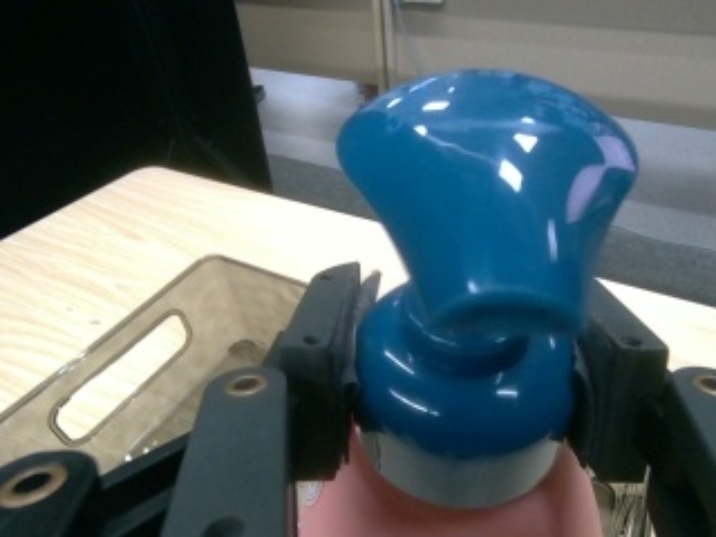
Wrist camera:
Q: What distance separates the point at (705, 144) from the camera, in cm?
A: Approx. 181.7 cm.
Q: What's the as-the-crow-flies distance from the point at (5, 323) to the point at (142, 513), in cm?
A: Approx. 41.3 cm.
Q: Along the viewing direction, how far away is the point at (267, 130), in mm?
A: Approx. 2161 mm.
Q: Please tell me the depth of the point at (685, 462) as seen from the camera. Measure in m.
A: Approx. 0.058 m.
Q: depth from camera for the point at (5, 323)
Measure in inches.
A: Approx. 15.7 in.
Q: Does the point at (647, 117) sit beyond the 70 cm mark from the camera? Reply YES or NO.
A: YES.
